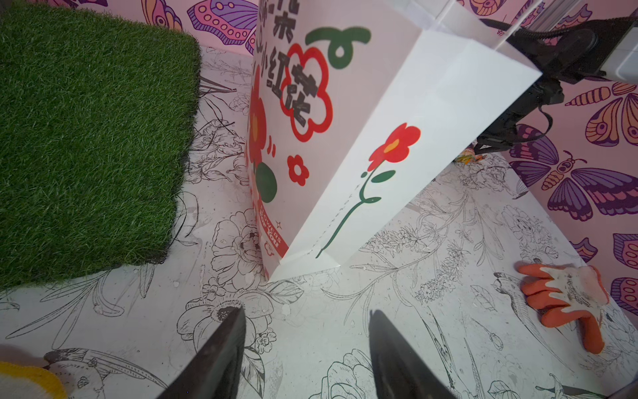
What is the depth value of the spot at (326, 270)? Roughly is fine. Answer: ~31 cm.
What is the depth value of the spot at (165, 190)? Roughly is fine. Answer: ~29 cm.
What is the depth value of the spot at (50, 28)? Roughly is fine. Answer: ~38 cm.
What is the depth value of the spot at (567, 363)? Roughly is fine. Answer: ~36 cm.
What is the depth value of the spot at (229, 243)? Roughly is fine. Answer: ~29 cm.
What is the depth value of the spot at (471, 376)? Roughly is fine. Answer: ~30 cm.
